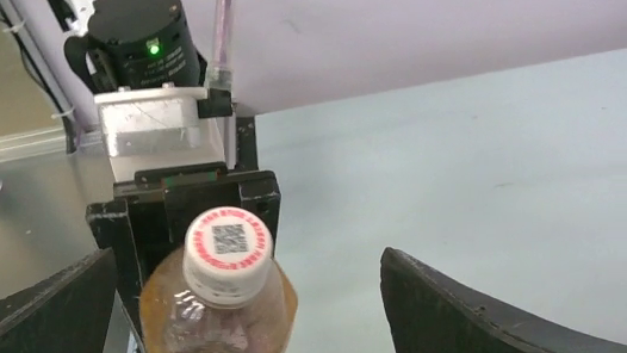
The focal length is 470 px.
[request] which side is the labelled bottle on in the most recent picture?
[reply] left
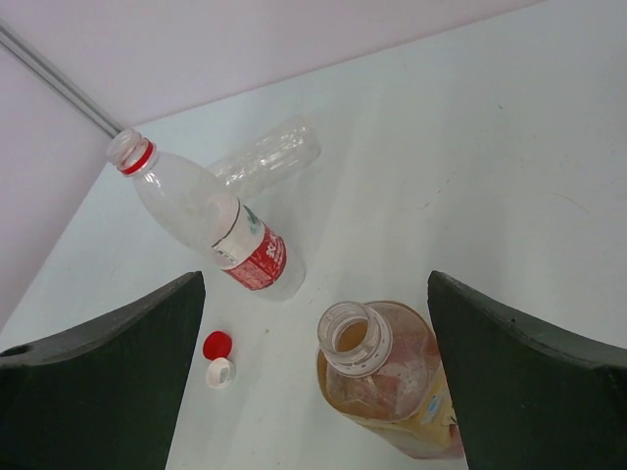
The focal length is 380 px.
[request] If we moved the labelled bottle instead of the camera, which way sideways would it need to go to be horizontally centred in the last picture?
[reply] right
